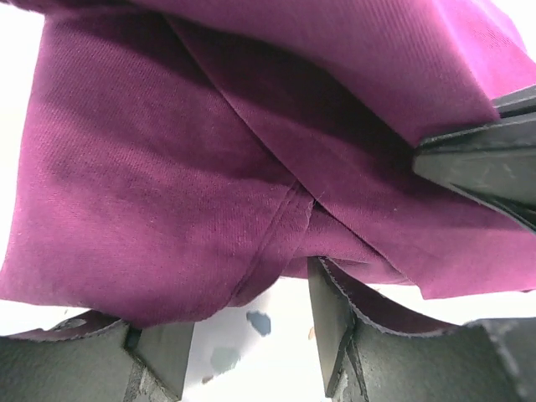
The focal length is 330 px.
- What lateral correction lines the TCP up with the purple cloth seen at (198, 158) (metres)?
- 0.014 m left.
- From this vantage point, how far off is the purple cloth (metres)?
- 0.094 m.
